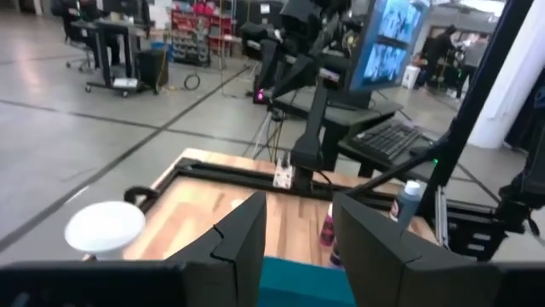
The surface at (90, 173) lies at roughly 2.2 m from the camera.
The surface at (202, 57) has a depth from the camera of 6.0 m.
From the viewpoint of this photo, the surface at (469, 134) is 0.7 m away.
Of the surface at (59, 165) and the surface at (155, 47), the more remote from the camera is the surface at (155, 47).
